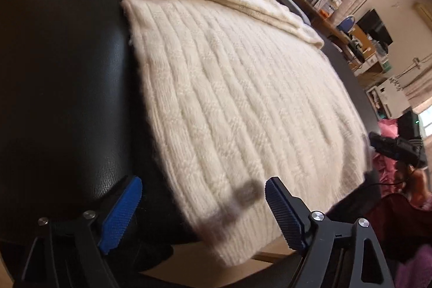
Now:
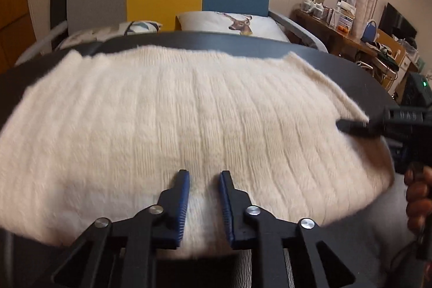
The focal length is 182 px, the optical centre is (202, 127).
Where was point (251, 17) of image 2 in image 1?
out of view
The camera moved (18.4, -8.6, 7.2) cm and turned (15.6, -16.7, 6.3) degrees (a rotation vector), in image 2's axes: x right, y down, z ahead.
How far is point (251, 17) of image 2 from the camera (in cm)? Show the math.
In image 1: out of view, so can't triangulate
Depth by eye ≈ 73.6 cm
